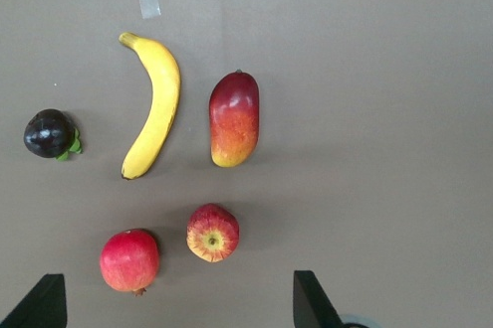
**To shove the banana toward the middle of the image, which side of it do you press on, left or right?**
left

**Which direction, left or right, do you sweep the banana to get it farther from the gripper, as the camera sees it?**
left

